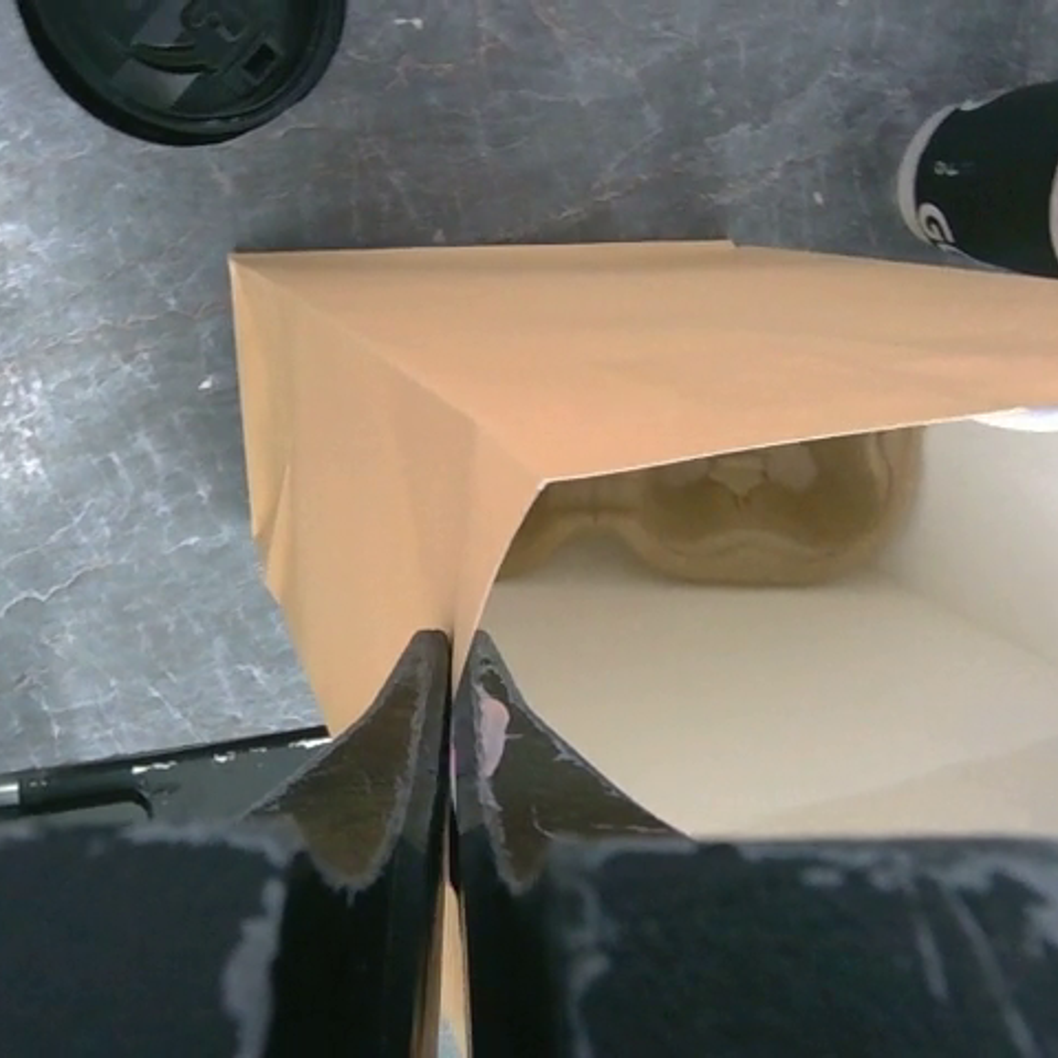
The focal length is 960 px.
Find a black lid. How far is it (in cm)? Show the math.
Position in the image: (181, 45)
Opposite edges: (49, 73), (325, 73)
Span in pixels = 325 - 49 = 276 px
True span ≈ 8.0 cm
Depth = focal length × true span / span in pixels = 960 × 8.0 / 276 = 27.8 cm
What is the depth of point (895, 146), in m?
0.41
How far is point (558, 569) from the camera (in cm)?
35.8
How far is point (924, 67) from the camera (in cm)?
40.1
